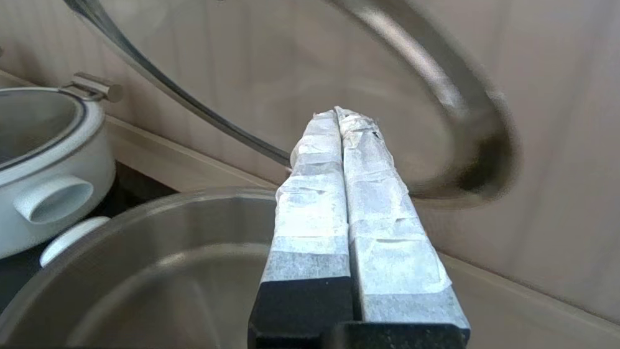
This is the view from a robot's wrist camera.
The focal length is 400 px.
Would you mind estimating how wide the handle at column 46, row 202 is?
I'd say 5.2 centimetres.
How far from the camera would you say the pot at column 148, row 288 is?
I'd say 40.5 centimetres.
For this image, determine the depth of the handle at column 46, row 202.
About 49.5 centimetres.
